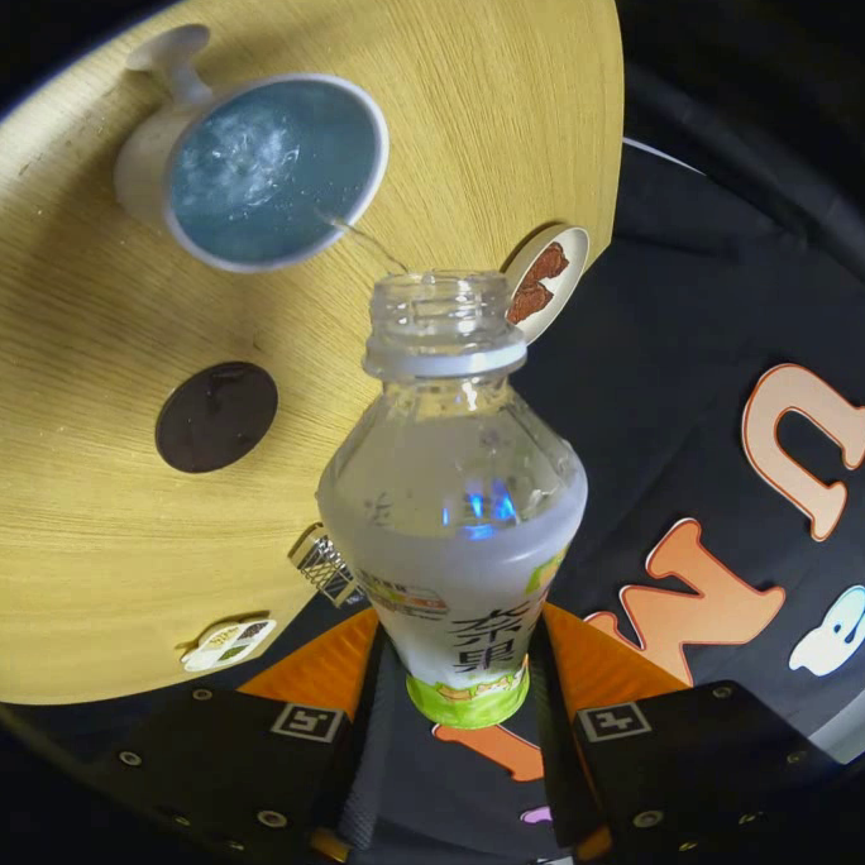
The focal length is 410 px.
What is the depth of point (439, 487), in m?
0.076
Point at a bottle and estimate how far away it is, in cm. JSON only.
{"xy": [455, 520], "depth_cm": 7.4}
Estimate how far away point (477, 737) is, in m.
0.550
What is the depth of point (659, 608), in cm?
54.7
